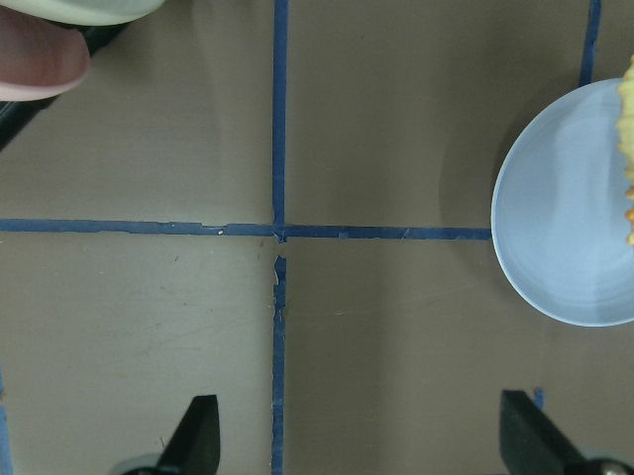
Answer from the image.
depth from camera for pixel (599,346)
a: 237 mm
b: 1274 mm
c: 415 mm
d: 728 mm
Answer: c
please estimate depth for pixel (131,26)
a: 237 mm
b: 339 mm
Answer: b
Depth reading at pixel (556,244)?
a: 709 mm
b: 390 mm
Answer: b
